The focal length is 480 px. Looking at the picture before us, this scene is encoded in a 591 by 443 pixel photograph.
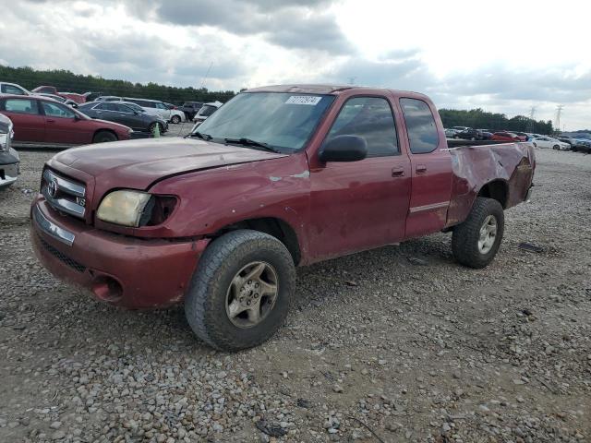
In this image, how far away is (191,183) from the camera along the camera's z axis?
2.82 metres

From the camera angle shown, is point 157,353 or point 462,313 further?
point 462,313

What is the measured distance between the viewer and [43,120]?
11.9m

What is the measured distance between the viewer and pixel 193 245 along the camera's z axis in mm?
2830

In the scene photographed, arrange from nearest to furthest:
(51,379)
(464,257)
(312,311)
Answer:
(51,379), (312,311), (464,257)

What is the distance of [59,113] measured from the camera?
12.2m

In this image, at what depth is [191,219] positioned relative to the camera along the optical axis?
9.14 ft

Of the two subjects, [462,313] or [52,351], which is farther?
[462,313]

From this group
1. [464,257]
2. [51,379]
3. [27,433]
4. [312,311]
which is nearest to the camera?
[27,433]

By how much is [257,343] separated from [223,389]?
19.4 inches

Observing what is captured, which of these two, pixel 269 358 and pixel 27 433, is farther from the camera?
pixel 269 358

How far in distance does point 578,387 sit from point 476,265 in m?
2.23

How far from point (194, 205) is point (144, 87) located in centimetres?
4443

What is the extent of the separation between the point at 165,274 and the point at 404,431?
5.14 feet

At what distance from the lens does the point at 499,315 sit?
414 cm

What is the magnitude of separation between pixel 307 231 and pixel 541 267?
3.48 metres

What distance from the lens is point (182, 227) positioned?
2764 mm

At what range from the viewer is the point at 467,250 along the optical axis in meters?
5.14

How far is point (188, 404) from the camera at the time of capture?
8.64 feet

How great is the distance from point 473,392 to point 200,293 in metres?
1.77

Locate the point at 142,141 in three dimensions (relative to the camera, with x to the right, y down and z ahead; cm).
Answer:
(-121, -63, 381)

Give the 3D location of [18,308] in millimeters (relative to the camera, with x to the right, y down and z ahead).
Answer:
(-2041, 644, 3545)

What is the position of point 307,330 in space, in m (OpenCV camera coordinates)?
(0.09, 0.82, 3.59)
